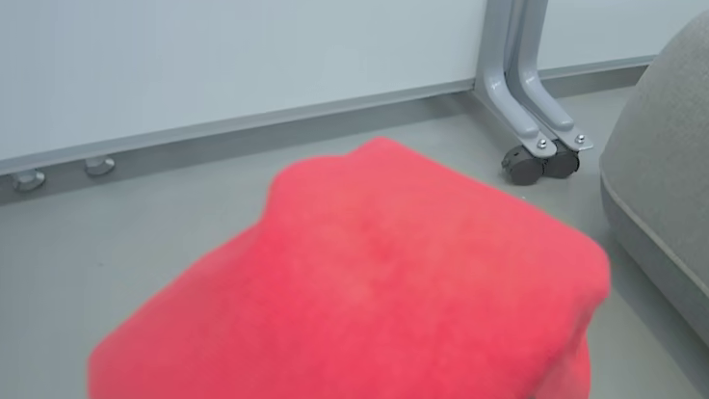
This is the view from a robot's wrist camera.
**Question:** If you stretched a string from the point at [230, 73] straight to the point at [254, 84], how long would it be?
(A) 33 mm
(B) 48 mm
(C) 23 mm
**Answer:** (A) 33 mm

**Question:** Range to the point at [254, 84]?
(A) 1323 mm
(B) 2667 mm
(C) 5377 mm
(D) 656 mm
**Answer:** (D) 656 mm

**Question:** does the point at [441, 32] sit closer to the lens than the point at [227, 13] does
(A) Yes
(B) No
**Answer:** (B) No

